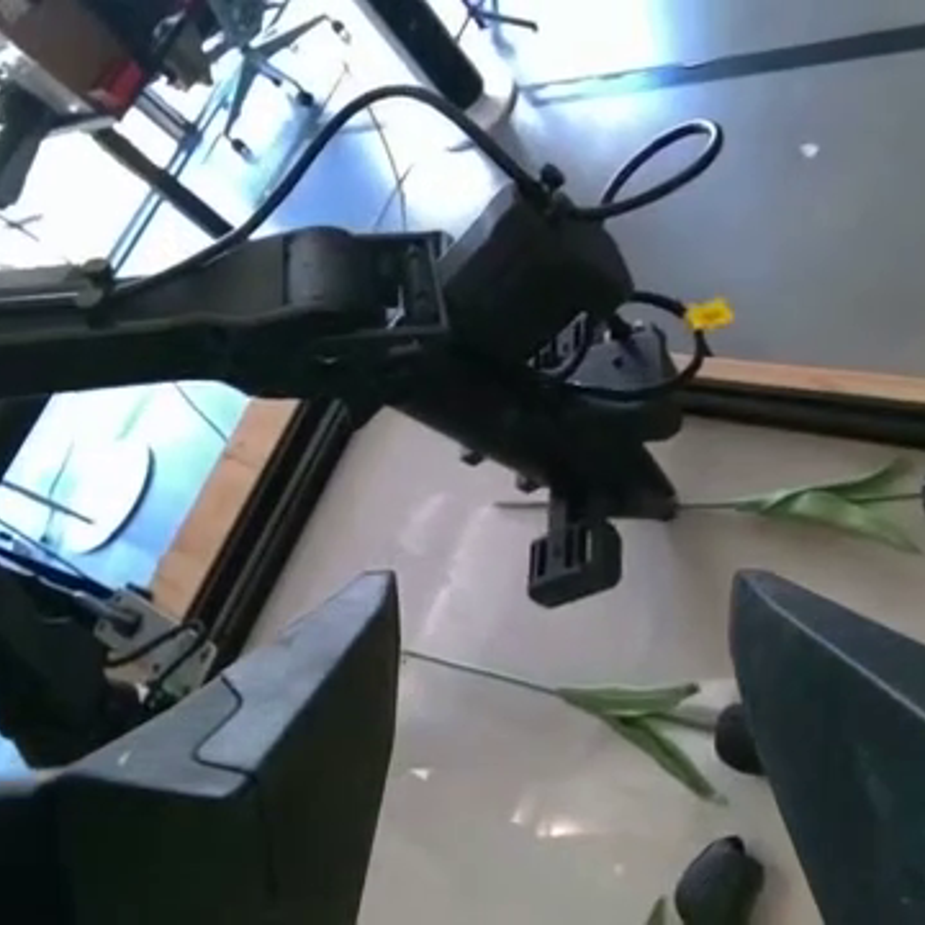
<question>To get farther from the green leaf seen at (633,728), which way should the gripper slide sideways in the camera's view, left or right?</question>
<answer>Left</answer>
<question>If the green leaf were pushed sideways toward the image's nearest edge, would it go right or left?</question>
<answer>Right</answer>
